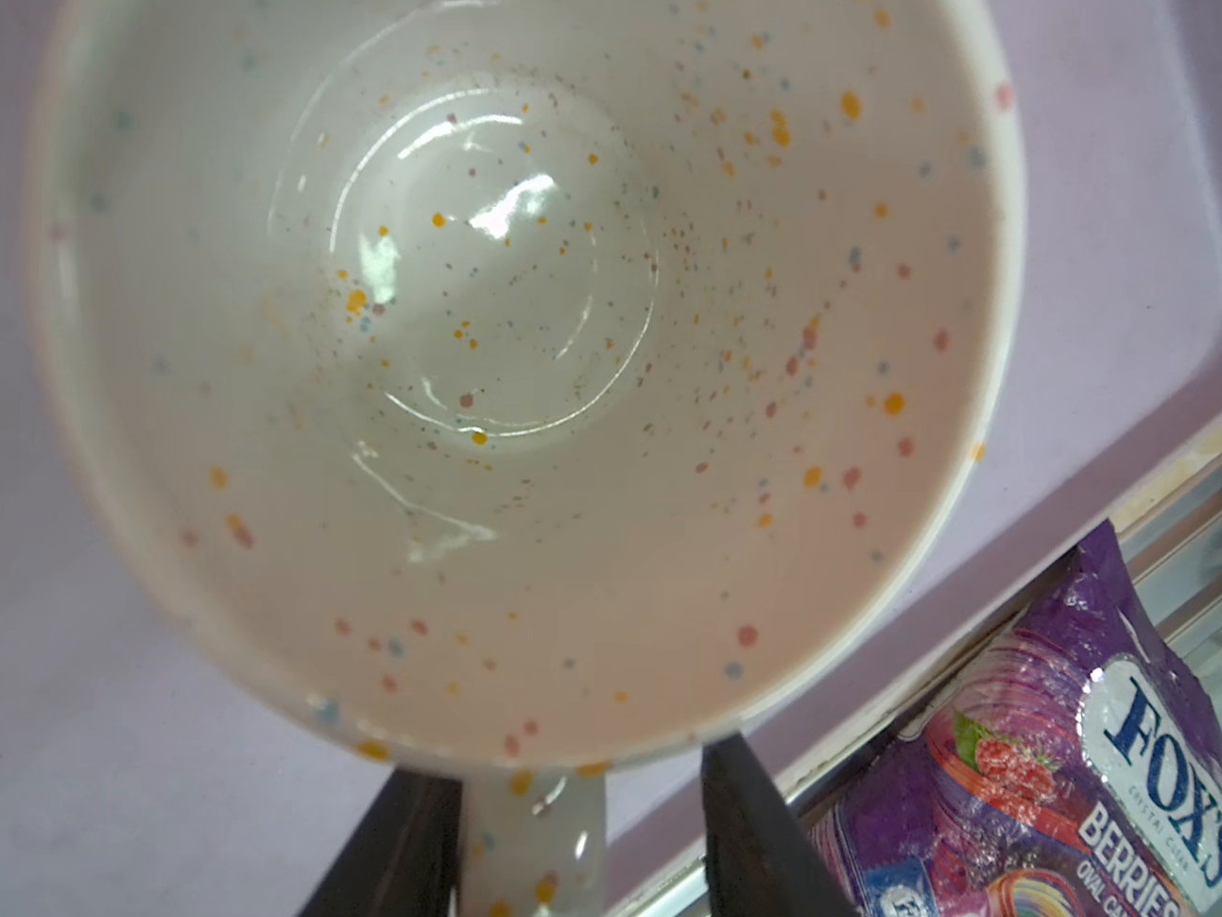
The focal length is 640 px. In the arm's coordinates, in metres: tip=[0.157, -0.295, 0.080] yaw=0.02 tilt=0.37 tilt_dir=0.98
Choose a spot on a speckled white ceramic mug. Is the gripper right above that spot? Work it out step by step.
Speckled white ceramic mug: pixel (522, 268)
Where the gripper would land: (575, 747)
Gap right in the image ≈ 0.000 m
Gap up in the image ≈ 0.065 m
Image right, in the arm's axes = (cos(yaw), sin(yaw)) = (cos(0.02), sin(0.02)) = (1.000, 0.020)
Image up, in the arm's axes = (-sin(yaw), cos(yaw)) = (-0.020, 1.000)
Move = gap right · image right + gap up · image up = 0.000 · (1.000, 0.020) + 0.065 · (-0.020, 1.000) = (-0.001, 0.065) m
Goal = tip + move = (0.157, -0.295) + (-0.001, 0.065) = (0.156, -0.230) m
Length of the move = √((-0.001)² + 0.065²) = 0.065 m
Lined up (within 0.02 m)? 0.065 ≥ 0.02, so no
